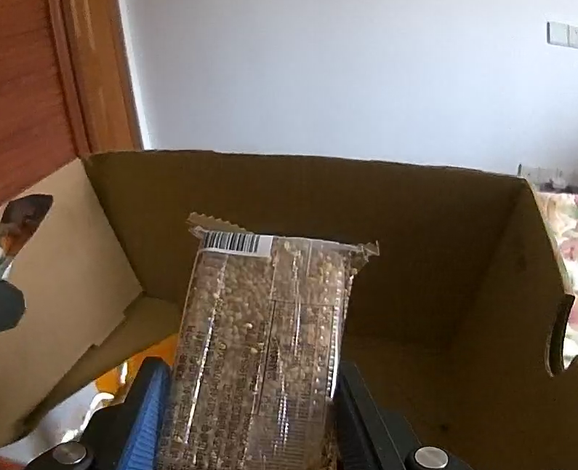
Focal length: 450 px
I'm checking: the barcoded grain bar at (261, 376) further than 6.4 cm from the camera? True or false?
=> true
How far from the camera would you say pixel (299, 296) is? No need to be exact. Tell me briefly.
=> Along the camera's viewing axis, pixel (299, 296) is 12 cm out.
Camera-to-pixel (523, 260) range? No need to be exact. Tell me briefly.
=> The camera sees pixel (523, 260) at a depth of 20 cm.
is pixel (524, 467) behind pixel (24, 85) depth-wise
True or false?
=> false
